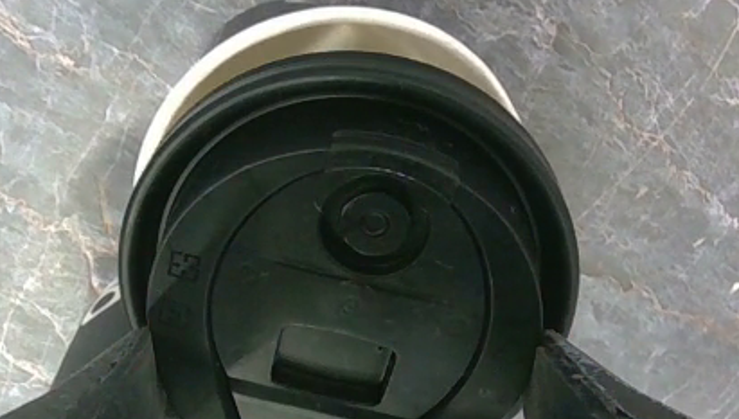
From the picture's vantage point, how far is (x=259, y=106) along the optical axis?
134mm

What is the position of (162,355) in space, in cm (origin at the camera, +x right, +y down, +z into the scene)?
(-3.7, 2.6, 13.9)

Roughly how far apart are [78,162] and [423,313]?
171 millimetres

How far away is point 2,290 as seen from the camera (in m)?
0.275

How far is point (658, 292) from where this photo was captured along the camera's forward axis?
0.335 m

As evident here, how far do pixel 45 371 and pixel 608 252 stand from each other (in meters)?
0.229

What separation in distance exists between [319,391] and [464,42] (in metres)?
0.167

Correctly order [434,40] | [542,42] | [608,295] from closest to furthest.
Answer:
[434,40], [542,42], [608,295]

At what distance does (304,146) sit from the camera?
0.412 ft

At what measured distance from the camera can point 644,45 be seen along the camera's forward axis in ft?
0.947

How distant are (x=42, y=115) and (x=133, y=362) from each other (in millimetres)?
162

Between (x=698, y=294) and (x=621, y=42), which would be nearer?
(x=621, y=42)

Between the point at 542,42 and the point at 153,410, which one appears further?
the point at 542,42

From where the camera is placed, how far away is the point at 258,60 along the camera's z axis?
150 mm

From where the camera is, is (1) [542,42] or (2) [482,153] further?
(1) [542,42]

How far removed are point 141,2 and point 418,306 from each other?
0.529 feet

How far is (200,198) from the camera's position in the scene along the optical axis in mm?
127

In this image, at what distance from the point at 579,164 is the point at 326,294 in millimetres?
193

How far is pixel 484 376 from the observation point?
0.461ft

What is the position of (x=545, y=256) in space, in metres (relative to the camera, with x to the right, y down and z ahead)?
(0.032, 0.009, 0.144)

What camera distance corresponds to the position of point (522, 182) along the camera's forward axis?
0.139 meters

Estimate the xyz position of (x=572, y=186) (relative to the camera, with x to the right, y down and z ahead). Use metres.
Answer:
(0.079, -0.009, 0.306)

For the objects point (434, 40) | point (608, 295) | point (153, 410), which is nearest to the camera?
point (153, 410)
